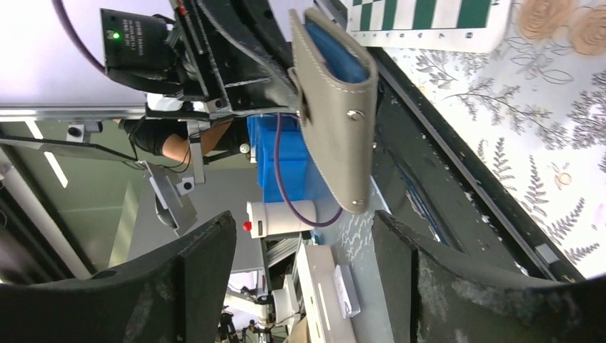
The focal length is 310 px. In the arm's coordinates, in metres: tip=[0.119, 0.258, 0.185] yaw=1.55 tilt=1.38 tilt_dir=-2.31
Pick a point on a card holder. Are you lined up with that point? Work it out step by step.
Card holder: pixel (333, 75)
Going straight down, the gripper lands at: (584, 190)
Offset right in the picture ~ 0.003 m
Offset up in the picture ~ 0.064 m
Picture right, in the arm's axes = (cos(yaw), sin(yaw)) = (cos(1.55), sin(1.55)) = (0.021, 1.000)
Picture up, in the arm's axes = (-sin(yaw), cos(yaw)) = (-1.000, 0.021)
Move = offset right * picture right + offset up * picture up = 0.003 * (0.021, 1.000) + 0.064 * (-1.000, 0.021) = (-0.064, 0.004) m
New position = tip + move = (0.119, 0.258) + (-0.064, 0.004) = (0.055, 0.262) m
Length of the move = sqrt((-0.064)**2 + 0.004**2) = 0.064 m
Lined up (within 0.02 m)? 0.064 >= 0.02, so no
